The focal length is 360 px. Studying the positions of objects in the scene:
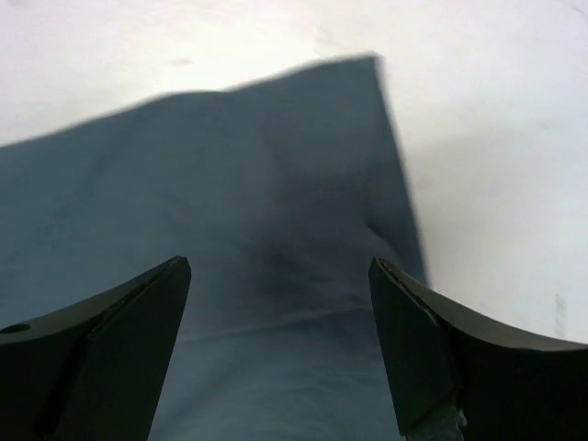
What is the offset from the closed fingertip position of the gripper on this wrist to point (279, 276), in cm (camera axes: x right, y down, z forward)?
(-0.3, 1.5, 7.8)

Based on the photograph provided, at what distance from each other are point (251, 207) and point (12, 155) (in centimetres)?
15.0

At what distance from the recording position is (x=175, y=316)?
134 millimetres

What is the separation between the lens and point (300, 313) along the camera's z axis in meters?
0.23

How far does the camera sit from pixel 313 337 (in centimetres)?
23.6

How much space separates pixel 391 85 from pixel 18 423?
8.20 inches

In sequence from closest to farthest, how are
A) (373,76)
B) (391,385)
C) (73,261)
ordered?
(391,385), (373,76), (73,261)

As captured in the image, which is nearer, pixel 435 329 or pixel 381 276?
pixel 435 329

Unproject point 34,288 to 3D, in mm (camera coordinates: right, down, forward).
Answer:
(-172, 41, 235)

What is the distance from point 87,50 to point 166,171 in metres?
0.08

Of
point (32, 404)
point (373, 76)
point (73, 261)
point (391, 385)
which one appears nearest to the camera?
point (32, 404)

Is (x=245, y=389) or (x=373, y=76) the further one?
(x=245, y=389)

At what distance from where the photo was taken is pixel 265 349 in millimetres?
239

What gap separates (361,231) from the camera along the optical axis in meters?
0.22

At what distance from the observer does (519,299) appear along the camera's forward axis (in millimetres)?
226

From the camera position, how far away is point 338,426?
0.818ft

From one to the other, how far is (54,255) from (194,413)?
5.61 inches

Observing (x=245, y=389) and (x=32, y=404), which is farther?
(x=245, y=389)

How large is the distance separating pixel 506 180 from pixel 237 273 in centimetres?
17.2

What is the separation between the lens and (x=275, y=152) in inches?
8.35

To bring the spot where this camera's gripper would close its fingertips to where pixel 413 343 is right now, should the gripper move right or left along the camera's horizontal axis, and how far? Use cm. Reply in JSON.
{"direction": "right", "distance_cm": 3.9}

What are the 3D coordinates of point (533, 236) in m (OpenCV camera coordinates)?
(0.146, 0.006, 0.217)

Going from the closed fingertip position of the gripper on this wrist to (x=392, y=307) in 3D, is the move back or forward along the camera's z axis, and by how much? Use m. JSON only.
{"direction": "back", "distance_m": 0.032}

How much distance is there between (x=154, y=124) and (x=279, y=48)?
8.5 centimetres

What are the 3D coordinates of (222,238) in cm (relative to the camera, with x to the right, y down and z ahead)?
(-4.4, 0.8, 22.4)

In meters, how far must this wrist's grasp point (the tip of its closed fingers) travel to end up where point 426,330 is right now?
0.07

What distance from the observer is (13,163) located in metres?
0.22
